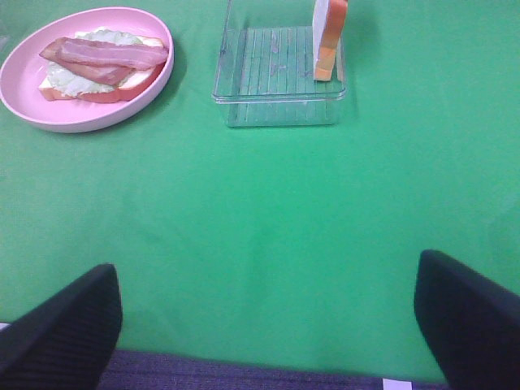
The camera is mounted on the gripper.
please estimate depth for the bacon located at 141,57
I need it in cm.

46.6 cm

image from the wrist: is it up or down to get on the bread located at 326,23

up

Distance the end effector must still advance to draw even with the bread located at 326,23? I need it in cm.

32.3 cm

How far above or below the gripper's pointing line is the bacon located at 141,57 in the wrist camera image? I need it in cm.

up by 3.8 cm

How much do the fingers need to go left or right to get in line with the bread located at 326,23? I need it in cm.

right by 7.1 cm

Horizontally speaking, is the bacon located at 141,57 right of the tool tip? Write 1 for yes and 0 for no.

0

